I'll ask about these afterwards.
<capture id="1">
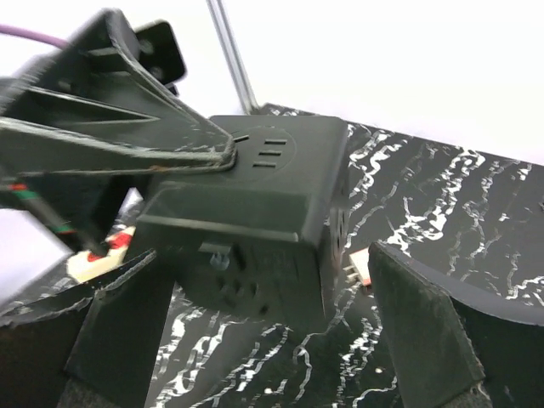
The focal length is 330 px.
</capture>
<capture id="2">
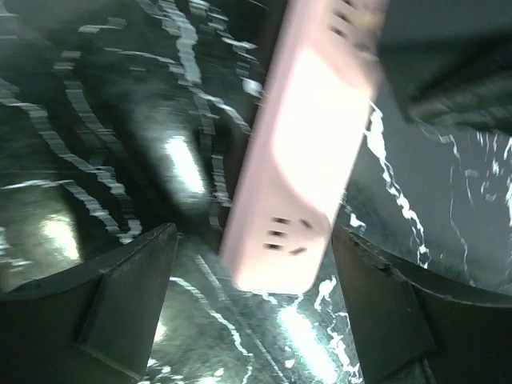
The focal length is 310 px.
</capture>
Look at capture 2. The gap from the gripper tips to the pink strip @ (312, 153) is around 4.7 cm.
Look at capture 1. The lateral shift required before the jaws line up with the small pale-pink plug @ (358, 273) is 11.1 cm to the right.
